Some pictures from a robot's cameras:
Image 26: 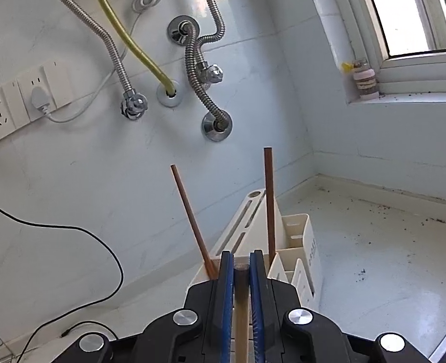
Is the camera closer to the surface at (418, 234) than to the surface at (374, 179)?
Yes
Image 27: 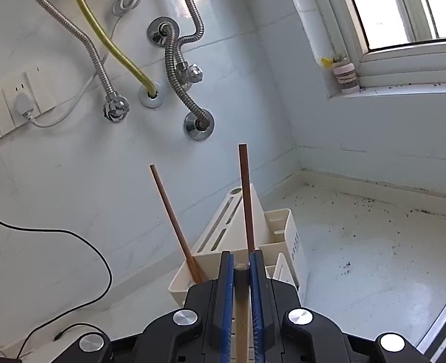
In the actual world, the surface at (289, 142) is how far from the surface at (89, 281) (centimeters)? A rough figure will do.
56 centimeters
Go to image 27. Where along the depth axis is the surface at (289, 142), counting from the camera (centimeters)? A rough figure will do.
72 centimeters
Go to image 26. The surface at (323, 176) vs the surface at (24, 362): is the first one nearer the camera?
No
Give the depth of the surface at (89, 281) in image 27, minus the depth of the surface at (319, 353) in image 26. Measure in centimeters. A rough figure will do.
49 centimeters
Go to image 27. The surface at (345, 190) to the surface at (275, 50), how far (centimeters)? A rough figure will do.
35 centimeters
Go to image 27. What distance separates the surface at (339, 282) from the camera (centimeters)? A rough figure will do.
40 centimeters
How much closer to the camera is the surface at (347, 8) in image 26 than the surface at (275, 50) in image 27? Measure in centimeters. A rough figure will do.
12 centimeters
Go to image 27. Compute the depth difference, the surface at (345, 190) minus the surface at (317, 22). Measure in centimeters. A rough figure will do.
10 centimeters
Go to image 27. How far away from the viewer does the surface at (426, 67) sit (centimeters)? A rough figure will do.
40 centimeters
